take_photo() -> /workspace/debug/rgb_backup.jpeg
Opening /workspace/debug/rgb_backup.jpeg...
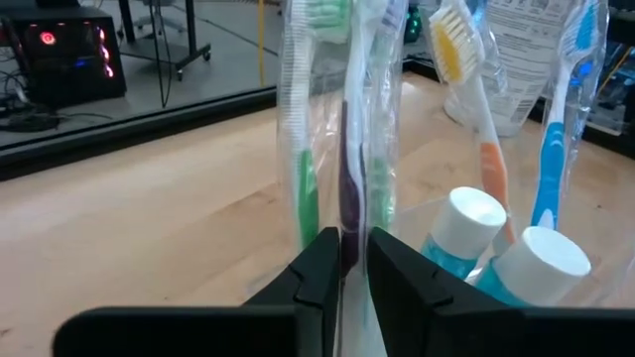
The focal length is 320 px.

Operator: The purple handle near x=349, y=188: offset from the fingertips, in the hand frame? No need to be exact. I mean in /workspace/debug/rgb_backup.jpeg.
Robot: left: 0 cm; up: 2 cm; back: 0 cm
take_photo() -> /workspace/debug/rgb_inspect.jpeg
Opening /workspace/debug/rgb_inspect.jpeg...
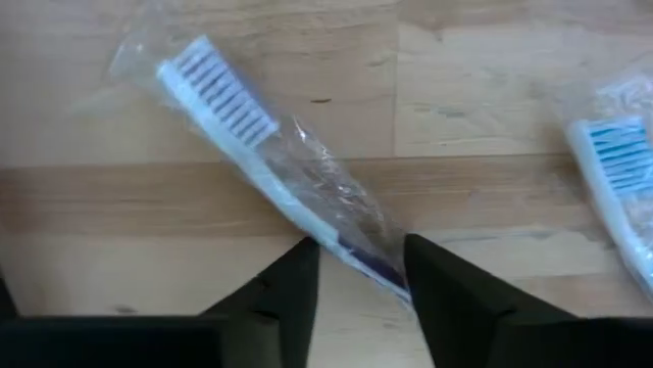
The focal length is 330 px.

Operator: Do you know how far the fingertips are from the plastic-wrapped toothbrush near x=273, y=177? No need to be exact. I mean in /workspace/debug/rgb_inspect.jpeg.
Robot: 4 cm
